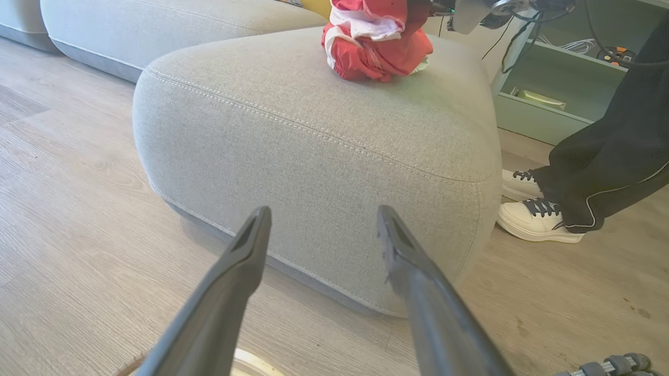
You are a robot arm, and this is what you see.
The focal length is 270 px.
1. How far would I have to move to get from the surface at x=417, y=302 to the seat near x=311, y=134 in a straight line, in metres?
Approx. 0.264 metres
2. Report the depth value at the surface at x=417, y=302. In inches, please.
Approx. 2.8 inches
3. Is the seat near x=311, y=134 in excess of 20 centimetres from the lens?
Yes
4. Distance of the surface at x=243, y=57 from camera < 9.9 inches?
No
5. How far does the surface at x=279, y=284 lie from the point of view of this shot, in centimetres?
Approx. 52.1 centimetres
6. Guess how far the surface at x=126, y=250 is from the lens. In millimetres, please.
Approx. 513 millimetres
